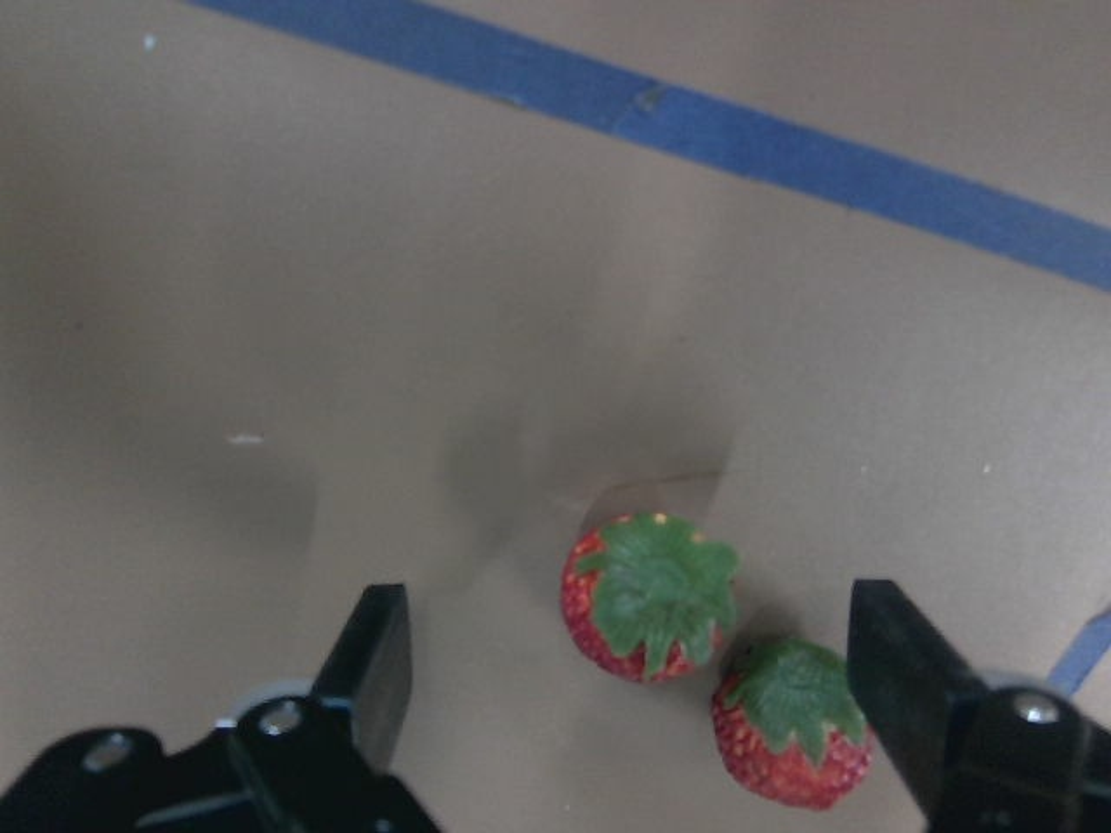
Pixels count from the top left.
depth reading for the strawberry at (646,580) = 5.4in.
the strawberry at (646,580) - width = 1.2in.
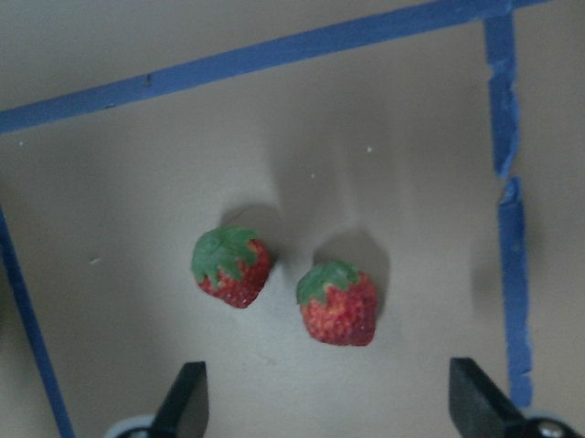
depth reading for the strawberry at (230,266) = 6.5in.
